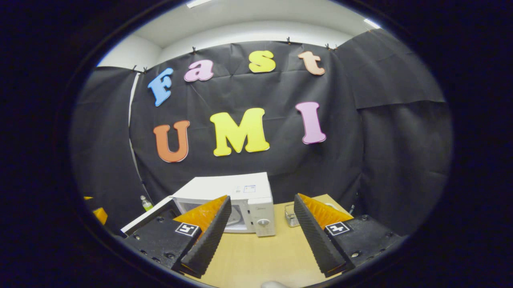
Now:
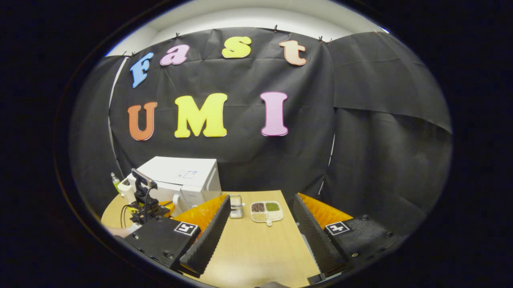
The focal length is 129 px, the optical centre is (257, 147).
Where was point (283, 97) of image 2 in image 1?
[315, 105]
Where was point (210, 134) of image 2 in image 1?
[253, 149]
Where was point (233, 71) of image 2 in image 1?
[265, 85]
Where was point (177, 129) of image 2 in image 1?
[216, 147]
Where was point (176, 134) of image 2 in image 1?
[216, 153]
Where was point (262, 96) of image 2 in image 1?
[297, 107]
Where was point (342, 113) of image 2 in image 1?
[366, 113]
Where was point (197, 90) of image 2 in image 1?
[232, 106]
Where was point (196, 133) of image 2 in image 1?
[238, 150]
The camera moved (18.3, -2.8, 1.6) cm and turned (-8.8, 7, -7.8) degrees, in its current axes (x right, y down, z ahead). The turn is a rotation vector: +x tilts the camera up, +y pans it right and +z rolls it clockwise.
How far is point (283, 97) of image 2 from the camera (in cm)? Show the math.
In image 1: (315, 105)
Lens distortion: too large to triangulate
Depth by eye ≈ 74.8 cm
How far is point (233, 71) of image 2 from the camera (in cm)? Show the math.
In image 1: (265, 85)
Lens distortion: too large to triangulate
Depth by eye ≈ 67.9 cm
